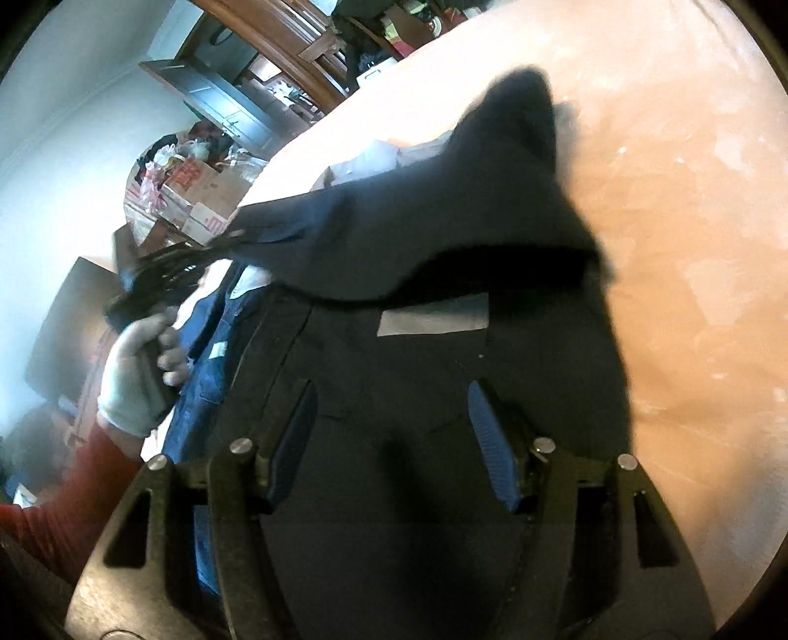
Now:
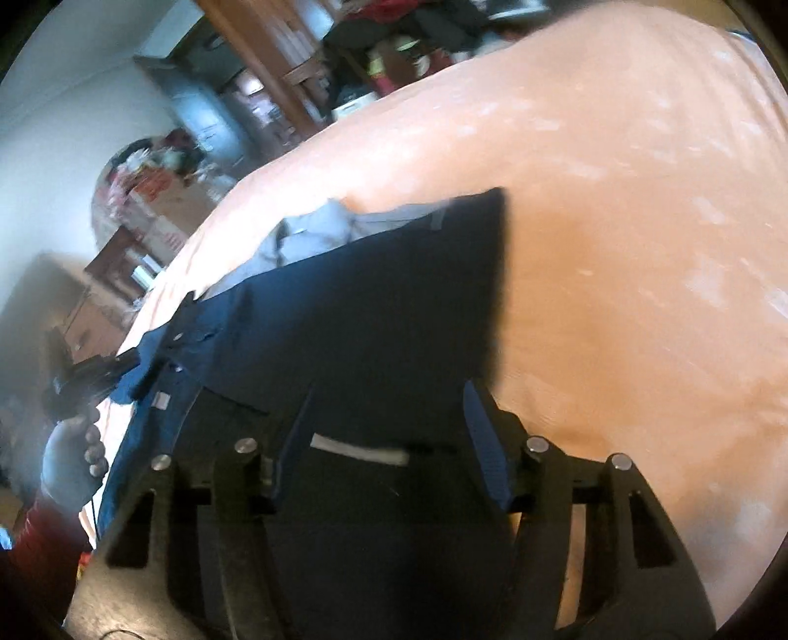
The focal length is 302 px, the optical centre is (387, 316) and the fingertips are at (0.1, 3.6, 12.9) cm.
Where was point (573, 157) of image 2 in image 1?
[593, 74]
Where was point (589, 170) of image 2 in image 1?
[608, 81]
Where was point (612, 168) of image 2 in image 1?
[628, 78]
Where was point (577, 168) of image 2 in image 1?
[598, 82]
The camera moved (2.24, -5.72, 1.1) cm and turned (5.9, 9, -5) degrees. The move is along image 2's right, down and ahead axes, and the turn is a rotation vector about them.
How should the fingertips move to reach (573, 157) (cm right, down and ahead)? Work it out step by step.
Match in image 1: (593, 74)
Lens distortion: too large to triangulate
Depth by eye ≈ 21.1 cm
Right of the camera ≈ 17.3 cm
Down from the camera ≈ -14.7 cm
From the fingertips = (right, down, depth) - fingertips = (17.3, -14.7, 21.1) - (0.1, 3.6, 12.9) = (17.2, -18.3, 8.2) cm
Is that point where the fingertips would close? no
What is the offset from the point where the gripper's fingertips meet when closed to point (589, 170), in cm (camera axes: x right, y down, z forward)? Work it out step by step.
Match in image 1: (608, 81)
Lens distortion: too large to triangulate
Depth by eye ≈ 19.3 cm
Right of the camera ≈ 17.4 cm
Down from the camera ≈ -12.6 cm
From the fingertips = (right, down, depth) - fingertips = (17.4, -12.6, 19.3) - (0.1, 3.6, 12.9) = (17.3, -16.2, 6.4) cm
Is that point where the fingertips would close? no
